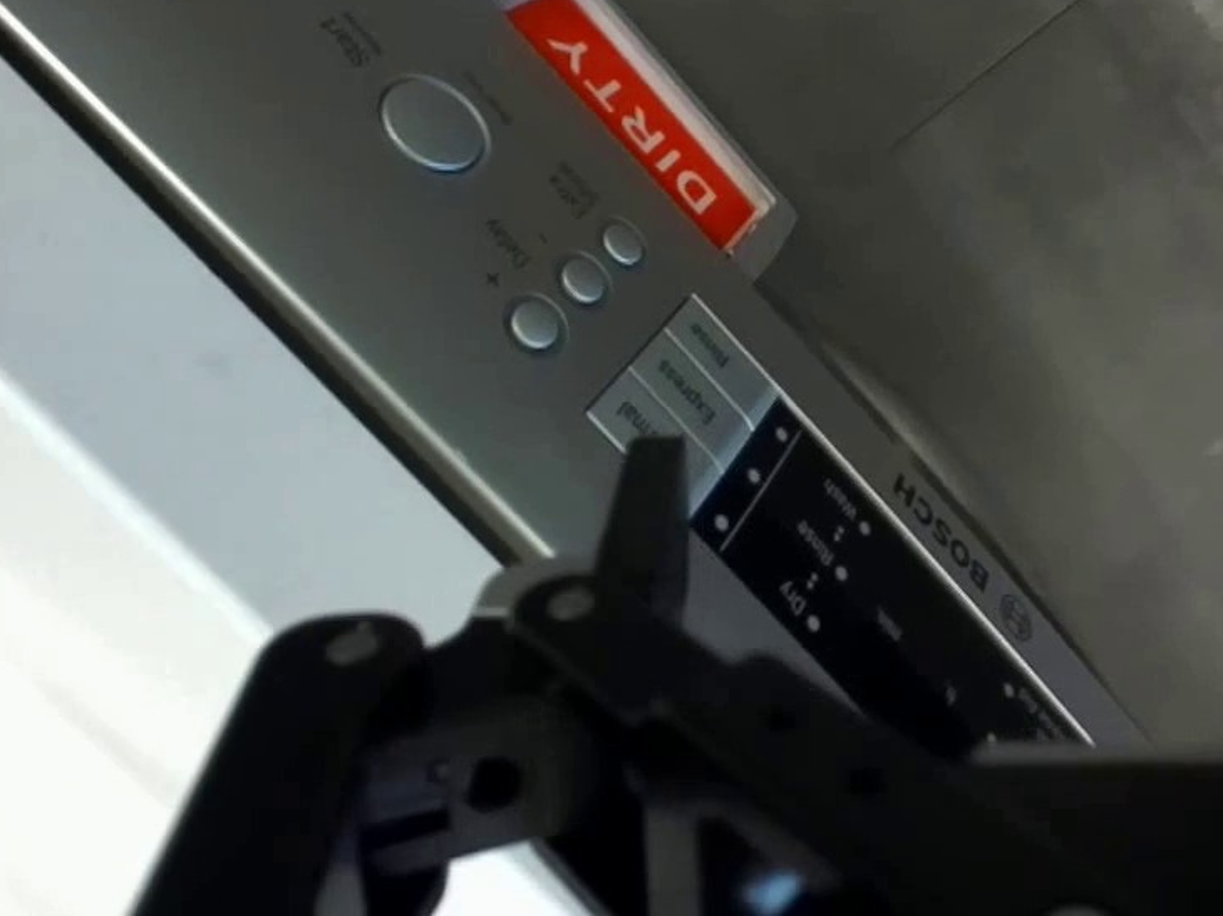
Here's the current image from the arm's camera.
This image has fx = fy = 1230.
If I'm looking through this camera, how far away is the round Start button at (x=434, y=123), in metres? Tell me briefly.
In this image, the depth of the round Start button at (x=434, y=123) is roughly 0.237 metres.
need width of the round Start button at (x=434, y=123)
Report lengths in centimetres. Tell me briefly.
The breadth of the round Start button at (x=434, y=123) is about 2.2 centimetres.
